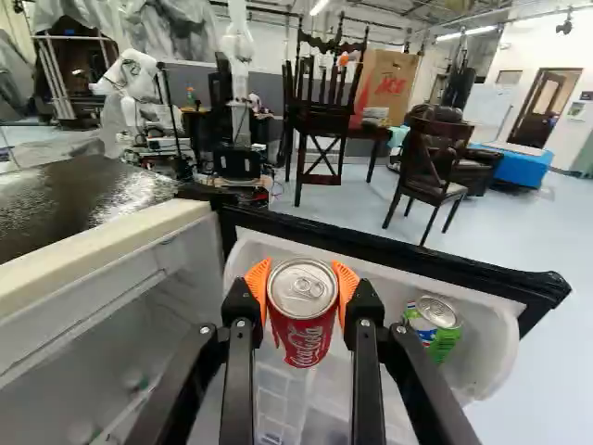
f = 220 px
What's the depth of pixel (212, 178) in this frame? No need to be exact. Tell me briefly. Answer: Pixel (212, 178) sits 1.6 meters from the camera.
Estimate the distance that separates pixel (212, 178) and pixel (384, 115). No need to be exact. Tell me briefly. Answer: Pixel (212, 178) and pixel (384, 115) are 1.6 meters apart.
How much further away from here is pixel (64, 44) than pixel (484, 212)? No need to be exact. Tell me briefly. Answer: The range offset of pixel (64, 44) beyond pixel (484, 212) is 0.6 meters.
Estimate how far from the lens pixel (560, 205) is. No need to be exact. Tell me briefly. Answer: Seen from the camera, pixel (560, 205) lies at a depth of 3.0 meters.
